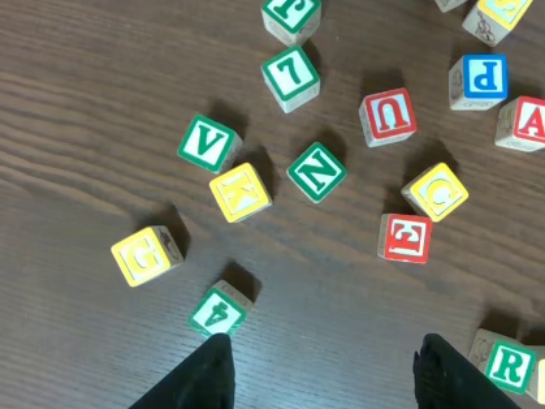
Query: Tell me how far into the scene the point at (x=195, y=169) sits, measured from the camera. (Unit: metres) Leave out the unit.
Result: 0.314
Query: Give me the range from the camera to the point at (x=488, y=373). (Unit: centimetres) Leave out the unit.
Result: 26.2
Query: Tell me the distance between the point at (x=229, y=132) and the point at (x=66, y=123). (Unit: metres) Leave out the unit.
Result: 0.128
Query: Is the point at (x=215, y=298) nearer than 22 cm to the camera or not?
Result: nope
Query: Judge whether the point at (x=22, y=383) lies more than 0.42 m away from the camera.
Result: nope
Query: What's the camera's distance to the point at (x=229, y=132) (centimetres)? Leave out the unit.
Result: 28.2
